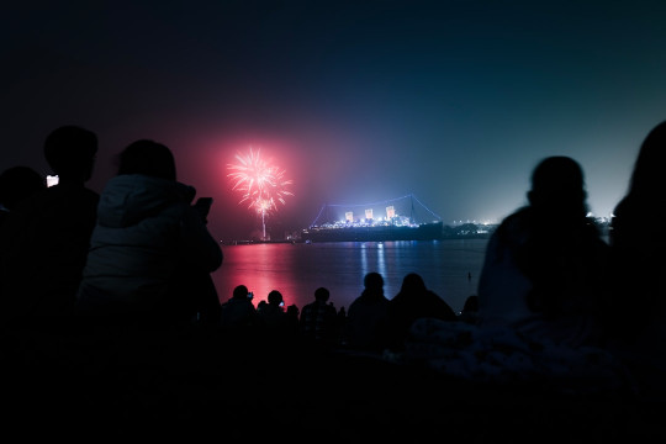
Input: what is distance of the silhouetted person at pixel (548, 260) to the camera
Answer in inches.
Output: approximately 71.3 inches
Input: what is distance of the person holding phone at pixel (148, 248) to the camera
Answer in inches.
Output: approximately 85.8 inches
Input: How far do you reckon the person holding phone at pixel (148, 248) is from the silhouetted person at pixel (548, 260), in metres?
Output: approximately 1.758 metres
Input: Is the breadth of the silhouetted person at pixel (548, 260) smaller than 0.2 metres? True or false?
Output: false
